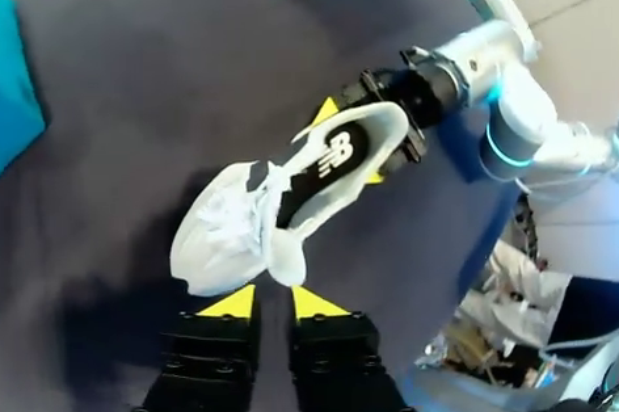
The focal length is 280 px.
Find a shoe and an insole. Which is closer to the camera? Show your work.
Shoe: at (245, 227), depth ~ 24.2 cm
Insole: at (348, 142), depth ~ 32.3 cm
Comparison: 24.2 < 32.3
Closer to the camera: shoe
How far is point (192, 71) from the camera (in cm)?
32.1
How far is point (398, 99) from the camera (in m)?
0.307
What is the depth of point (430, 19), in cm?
48.0
